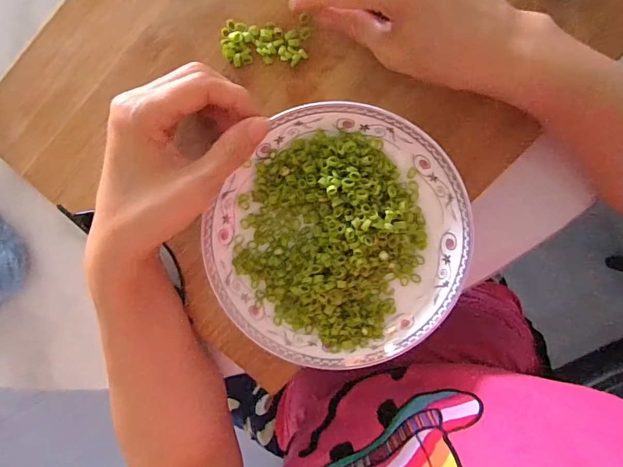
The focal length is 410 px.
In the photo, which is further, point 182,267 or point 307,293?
point 182,267

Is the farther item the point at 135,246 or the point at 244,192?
the point at 244,192

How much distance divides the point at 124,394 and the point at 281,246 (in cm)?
14.6

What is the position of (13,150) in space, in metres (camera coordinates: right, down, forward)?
(-0.210, -0.059, 0.302)

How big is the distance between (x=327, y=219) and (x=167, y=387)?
0.544ft

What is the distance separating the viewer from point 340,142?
26.5 centimetres

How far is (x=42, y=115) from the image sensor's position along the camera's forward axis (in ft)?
0.97

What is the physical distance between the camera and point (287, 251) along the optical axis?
0.29 metres

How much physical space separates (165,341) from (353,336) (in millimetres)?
131

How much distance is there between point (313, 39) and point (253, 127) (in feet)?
0.28

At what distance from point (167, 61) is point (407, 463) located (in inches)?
12.49

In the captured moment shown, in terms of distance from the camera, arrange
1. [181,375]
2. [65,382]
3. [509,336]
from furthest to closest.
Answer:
[509,336] > [65,382] > [181,375]

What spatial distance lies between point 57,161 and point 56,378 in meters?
0.19

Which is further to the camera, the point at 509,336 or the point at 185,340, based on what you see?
the point at 509,336

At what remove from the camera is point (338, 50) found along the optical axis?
0.906 feet

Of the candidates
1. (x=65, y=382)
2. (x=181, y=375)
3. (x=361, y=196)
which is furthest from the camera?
(x=65, y=382)

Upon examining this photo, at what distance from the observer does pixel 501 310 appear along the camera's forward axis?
0.47 metres

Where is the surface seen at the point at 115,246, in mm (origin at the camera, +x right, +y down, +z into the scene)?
(-110, 7, 236)

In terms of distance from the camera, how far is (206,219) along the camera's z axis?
271 millimetres

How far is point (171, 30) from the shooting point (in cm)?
28.3

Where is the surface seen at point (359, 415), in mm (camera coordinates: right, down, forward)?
(41, 155, 346)

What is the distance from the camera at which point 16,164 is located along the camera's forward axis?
305 mm

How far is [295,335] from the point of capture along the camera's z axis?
0.964ft
